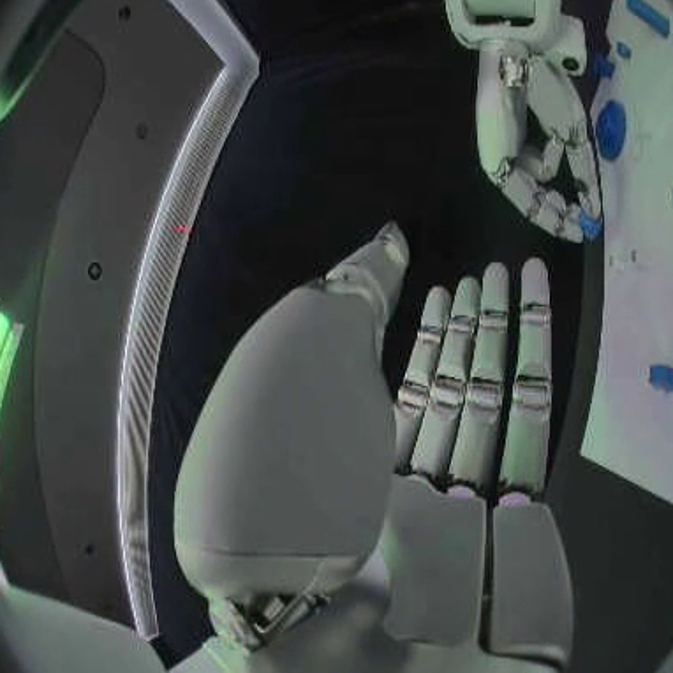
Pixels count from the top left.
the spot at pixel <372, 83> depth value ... 0.689 m
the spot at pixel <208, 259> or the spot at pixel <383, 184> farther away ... the spot at pixel <208, 259>
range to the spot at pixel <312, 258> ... 0.648 m
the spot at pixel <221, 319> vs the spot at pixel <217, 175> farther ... the spot at pixel <217, 175>
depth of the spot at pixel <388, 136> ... 0.608 m
